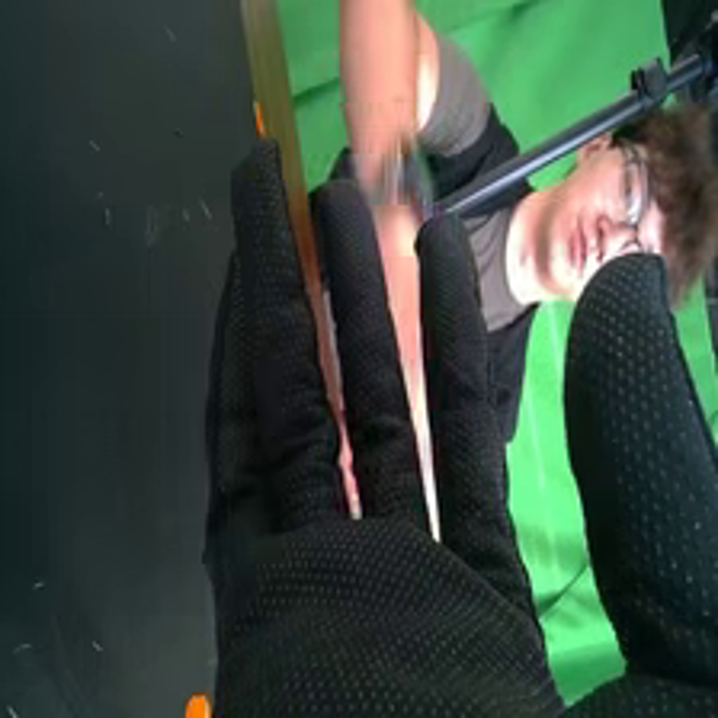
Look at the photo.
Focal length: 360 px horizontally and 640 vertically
Depth estimate for the spot at pixel (x=248, y=139), please. -> 36.8 centimetres
What's the distance from my viewpoint to the spot at pixel (x=100, y=33)? -> 20.5 centimetres
What distance is the spot at pixel (x=30, y=161) from the camera at? -> 15.8 centimetres
Please tell me the depth of the spot at pixel (x=200, y=578) as seen from the camera. -> 21.5 centimetres
depth of the spot at pixel (x=187, y=235) relative to the spot at pixel (x=94, y=331), how much more -> 7.7 centimetres
For the log: distance between the spot at pixel (x=187, y=235) and the spot at pixel (x=100, y=33)? -> 7.8 centimetres
